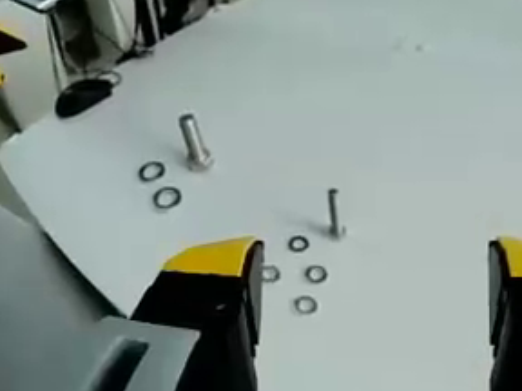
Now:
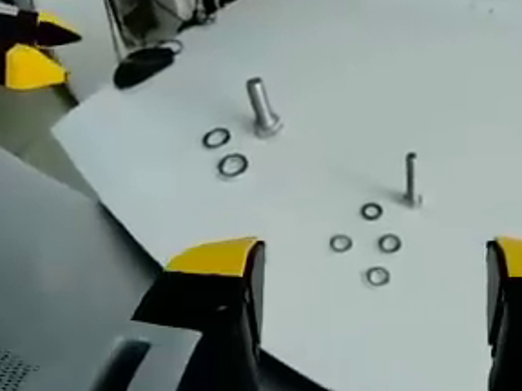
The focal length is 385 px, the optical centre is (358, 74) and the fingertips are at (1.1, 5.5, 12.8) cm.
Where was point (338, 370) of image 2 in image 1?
out of view
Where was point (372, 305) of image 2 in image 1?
[302, 331]
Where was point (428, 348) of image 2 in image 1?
[359, 372]
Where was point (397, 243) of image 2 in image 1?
[324, 273]
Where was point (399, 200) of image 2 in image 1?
[324, 232]
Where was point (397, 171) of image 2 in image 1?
[322, 205]
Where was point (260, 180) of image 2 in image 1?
[192, 212]
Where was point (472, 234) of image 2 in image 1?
[400, 264]
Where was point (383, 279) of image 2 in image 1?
[311, 308]
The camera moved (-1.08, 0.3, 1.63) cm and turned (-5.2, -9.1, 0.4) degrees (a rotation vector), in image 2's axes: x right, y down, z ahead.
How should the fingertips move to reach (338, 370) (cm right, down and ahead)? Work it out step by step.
Same point in image 1: out of view, so can't triangulate
Estimated depth ≈ 20.6 cm
Right of the camera ≈ -1.4 cm
Down from the camera ≈ 20.4 cm
From the fingertips = (right, down, depth) - fingertips = (-1.4, 20.4, 20.6) - (1.1, 5.5, 12.8) = (-2.5, 14.9, 7.8) cm
Would closing now pinch that exact spot? no
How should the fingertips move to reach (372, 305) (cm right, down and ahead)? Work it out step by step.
Same point in image 1: (302, 331)
Lens distortion: too large to triangulate
Estimated depth ≈ 24.8 cm
Right of the camera ≈ 1.0 cm
Down from the camera ≈ 17.1 cm
From the fingertips = (right, down, depth) - fingertips = (1.0, 17.1, 24.8) - (1.1, 5.5, 12.8) = (-0.1, 11.6, 12.0) cm
Would closing now pinch that exact spot? no
